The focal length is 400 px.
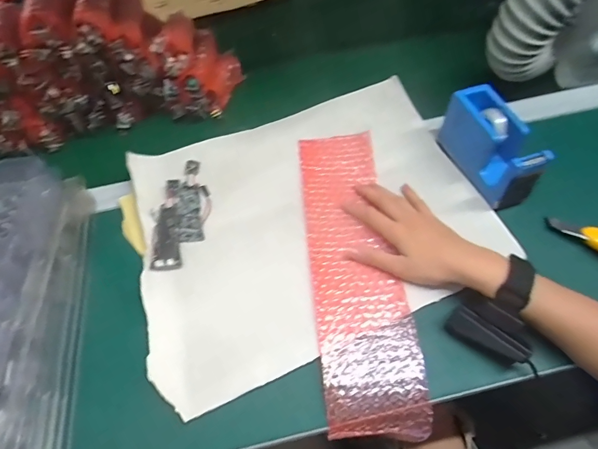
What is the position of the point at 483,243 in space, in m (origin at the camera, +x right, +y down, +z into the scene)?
(0.222, 0.023, 0.476)

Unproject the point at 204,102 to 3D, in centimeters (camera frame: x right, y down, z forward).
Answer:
(-13.5, -17.5, 56.7)

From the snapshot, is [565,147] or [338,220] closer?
[338,220]

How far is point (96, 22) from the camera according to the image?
1.548ft

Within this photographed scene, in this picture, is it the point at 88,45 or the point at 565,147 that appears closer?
the point at 88,45

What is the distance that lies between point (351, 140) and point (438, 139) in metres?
0.113

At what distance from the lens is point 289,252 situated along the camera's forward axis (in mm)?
445

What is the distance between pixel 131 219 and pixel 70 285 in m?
0.100

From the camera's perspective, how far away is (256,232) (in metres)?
0.468

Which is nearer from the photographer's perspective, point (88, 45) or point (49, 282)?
point (49, 282)

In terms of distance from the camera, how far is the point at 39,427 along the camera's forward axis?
0.336m

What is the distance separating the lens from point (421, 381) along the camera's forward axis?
360 mm

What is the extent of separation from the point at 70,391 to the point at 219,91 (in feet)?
1.382

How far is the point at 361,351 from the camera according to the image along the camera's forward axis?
37.4cm

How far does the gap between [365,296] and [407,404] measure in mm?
105

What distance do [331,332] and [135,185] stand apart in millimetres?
295

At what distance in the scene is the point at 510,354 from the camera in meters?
0.353

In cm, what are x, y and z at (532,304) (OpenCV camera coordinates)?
(21.1, 7.2, 35.8)

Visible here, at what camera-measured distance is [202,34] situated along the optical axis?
22.55 inches

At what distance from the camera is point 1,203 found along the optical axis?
428 mm

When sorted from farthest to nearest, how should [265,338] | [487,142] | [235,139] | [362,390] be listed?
[235,139] > [487,142] > [265,338] > [362,390]

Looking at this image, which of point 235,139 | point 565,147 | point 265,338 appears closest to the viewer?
point 265,338

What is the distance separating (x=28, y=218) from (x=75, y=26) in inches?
9.35
